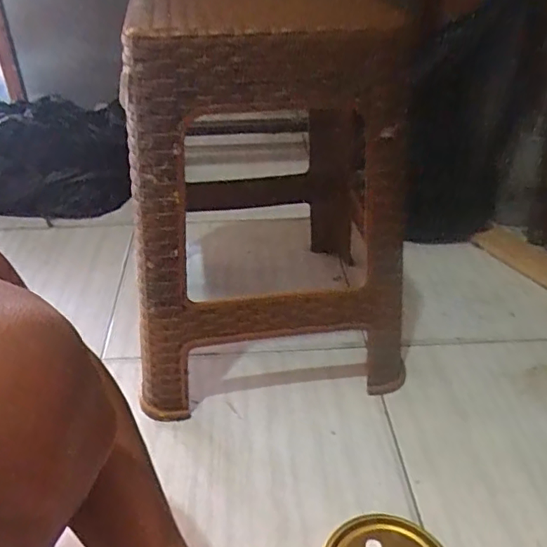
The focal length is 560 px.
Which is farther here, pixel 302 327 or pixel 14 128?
pixel 14 128

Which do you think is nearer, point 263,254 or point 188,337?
point 188,337

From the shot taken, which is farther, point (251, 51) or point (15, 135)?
point (15, 135)

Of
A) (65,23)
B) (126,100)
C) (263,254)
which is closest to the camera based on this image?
(126,100)

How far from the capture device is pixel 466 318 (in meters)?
0.909

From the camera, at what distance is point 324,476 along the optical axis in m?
0.664

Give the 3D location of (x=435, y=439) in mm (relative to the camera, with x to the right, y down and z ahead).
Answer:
(207, 211, 712)

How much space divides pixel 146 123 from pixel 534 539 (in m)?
0.603

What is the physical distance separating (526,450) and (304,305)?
34.1 cm

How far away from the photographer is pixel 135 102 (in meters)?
0.523

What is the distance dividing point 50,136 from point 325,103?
680mm

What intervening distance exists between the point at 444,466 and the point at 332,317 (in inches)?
8.99

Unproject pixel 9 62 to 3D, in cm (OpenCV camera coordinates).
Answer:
(-63.4, -50.5, 133.5)

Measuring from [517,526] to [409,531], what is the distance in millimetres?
248

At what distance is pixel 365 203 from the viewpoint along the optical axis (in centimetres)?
86.4

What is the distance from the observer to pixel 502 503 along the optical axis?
0.647 m

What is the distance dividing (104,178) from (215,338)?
572 mm

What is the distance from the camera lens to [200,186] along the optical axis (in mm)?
942

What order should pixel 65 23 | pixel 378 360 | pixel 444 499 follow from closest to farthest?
1. pixel 444 499
2. pixel 378 360
3. pixel 65 23

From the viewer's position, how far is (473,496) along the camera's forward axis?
65.1cm

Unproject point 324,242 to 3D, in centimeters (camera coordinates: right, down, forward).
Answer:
(9.0, -5.5, 99.8)

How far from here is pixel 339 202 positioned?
89.1cm

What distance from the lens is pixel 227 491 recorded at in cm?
64.2
